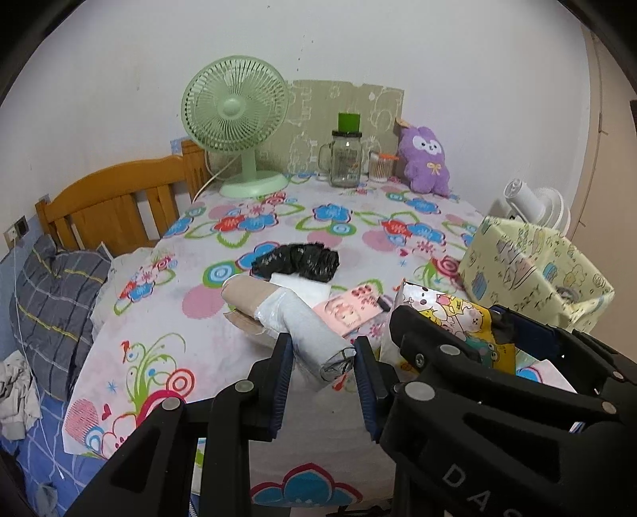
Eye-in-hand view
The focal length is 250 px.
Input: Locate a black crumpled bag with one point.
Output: (297,261)
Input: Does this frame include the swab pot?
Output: Yes.
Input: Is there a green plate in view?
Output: No.
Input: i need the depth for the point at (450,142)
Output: 615 millimetres.
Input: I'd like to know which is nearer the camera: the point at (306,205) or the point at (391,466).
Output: The point at (391,466).
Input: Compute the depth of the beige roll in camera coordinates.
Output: 133 millimetres.
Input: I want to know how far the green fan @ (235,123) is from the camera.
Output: 373 millimetres.
